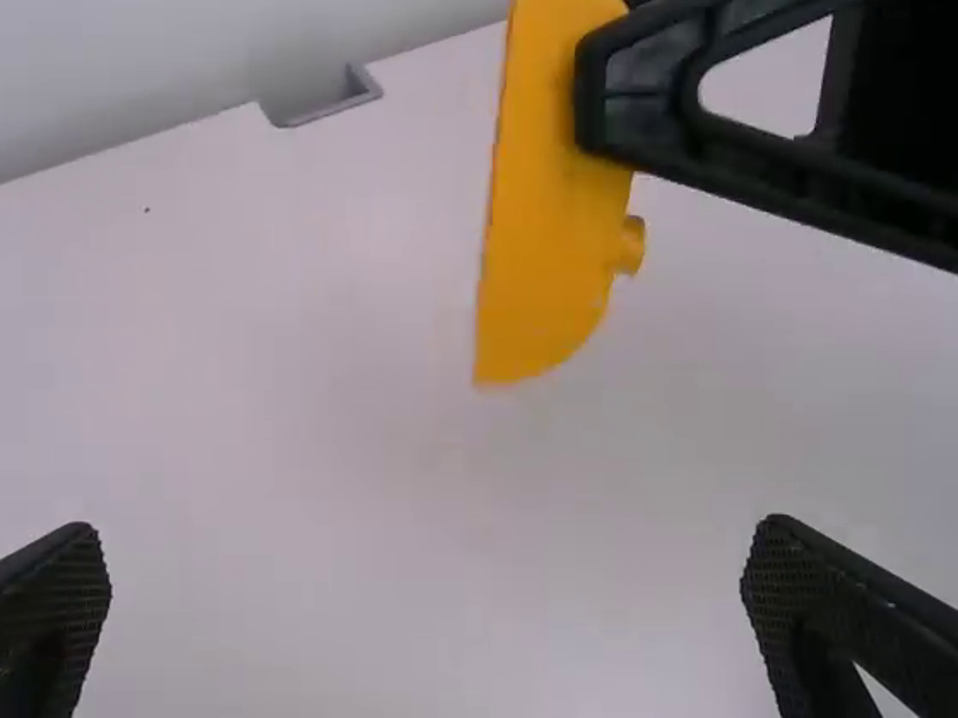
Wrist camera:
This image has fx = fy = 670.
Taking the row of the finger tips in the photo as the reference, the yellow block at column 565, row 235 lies above it.
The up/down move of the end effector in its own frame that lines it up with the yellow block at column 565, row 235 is 3.9 cm up.
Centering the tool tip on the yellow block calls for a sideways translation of 2.1 cm to the right.
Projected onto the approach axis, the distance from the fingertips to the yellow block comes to 2.7 cm.
